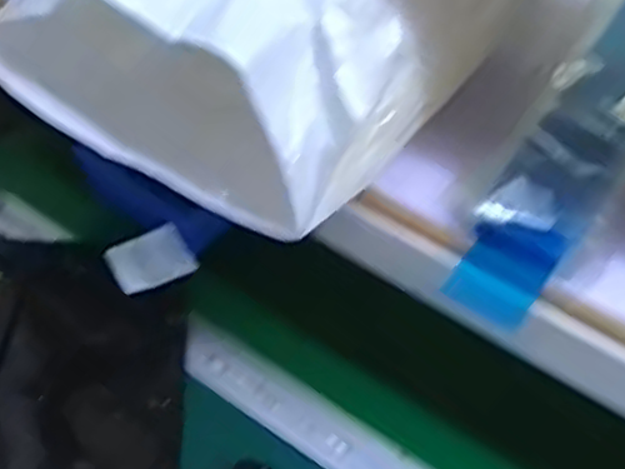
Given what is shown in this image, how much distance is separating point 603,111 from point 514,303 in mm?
130

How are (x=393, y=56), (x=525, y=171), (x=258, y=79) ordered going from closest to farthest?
(x=258, y=79)
(x=393, y=56)
(x=525, y=171)

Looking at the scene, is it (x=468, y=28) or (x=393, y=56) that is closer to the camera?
(x=393, y=56)

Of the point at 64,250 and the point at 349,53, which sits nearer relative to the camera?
the point at 349,53

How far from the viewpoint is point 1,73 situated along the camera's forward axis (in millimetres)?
479

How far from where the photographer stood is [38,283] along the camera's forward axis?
649 mm

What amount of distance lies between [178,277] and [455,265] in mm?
271

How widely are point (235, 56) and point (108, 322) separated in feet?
1.104

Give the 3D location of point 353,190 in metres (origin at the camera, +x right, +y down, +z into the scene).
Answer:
(0.020, -0.022, 0.447)

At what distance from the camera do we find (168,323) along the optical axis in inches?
25.24

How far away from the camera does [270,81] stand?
0.375 m

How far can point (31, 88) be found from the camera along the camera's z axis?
48.6 centimetres

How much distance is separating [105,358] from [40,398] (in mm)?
58

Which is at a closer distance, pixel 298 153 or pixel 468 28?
pixel 298 153

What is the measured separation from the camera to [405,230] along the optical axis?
1.570 feet

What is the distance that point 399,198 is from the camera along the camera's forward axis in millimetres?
479

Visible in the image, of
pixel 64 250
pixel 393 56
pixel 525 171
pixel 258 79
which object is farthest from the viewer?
pixel 64 250

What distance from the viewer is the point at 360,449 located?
2.065 feet

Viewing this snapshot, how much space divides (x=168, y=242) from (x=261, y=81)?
0.330 metres

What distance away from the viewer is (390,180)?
48.4cm

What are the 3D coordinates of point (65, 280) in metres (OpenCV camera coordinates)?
(-0.201, 0.037, 0.652)

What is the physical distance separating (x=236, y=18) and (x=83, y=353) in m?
0.346

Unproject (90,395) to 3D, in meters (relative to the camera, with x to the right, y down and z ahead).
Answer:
(-0.167, 0.121, 0.603)
